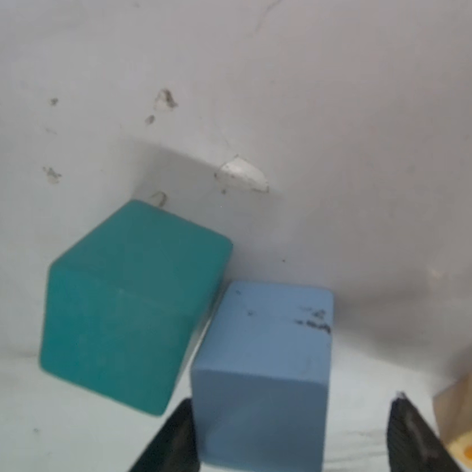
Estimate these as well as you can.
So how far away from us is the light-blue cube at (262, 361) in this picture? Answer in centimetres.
8.1 cm
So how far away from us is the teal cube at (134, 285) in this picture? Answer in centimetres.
7.7 cm
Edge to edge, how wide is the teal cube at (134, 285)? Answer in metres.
0.031 m
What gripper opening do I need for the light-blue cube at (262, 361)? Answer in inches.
1.1 in
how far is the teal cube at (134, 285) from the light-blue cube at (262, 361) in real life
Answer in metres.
0.030 m
